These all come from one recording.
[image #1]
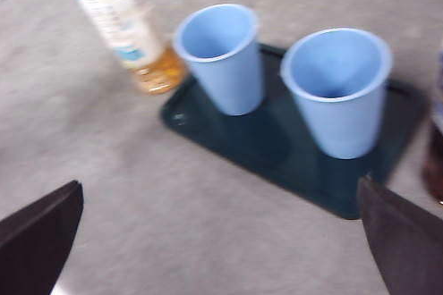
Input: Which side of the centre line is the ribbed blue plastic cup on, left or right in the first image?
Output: right
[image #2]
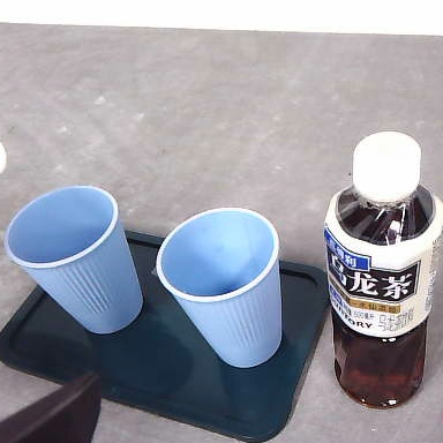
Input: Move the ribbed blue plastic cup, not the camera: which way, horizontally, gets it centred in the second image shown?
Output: right
